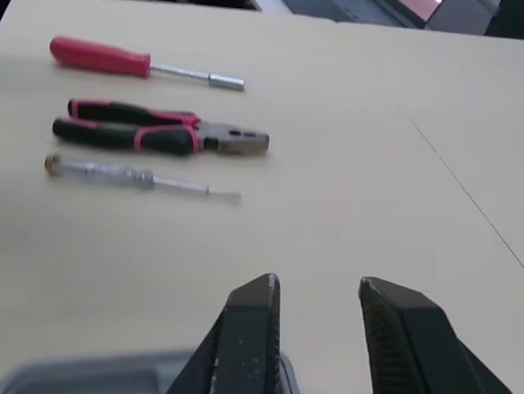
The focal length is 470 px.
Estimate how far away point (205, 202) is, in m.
0.303
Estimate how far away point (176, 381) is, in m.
0.067
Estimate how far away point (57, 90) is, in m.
0.382
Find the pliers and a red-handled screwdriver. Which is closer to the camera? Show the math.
Pliers: at (98, 124), depth ≈ 32.9 cm
Red-handled screwdriver: at (75, 52), depth ≈ 40.4 cm
Compare the depths: 32.9 < 40.4
Closer to the camera: pliers
